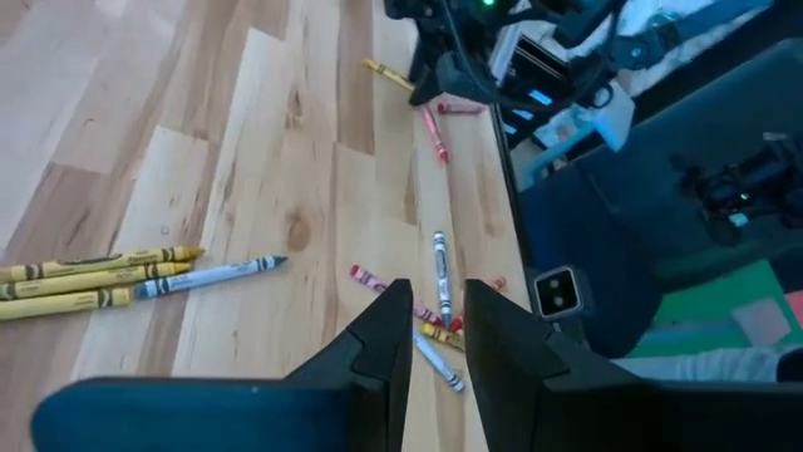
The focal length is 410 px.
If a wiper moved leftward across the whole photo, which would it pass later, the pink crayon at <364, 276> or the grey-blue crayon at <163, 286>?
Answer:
the grey-blue crayon
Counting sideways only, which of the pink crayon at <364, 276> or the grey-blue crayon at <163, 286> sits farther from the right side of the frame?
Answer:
the grey-blue crayon
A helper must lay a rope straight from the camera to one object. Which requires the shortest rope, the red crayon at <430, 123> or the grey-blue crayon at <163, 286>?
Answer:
the grey-blue crayon
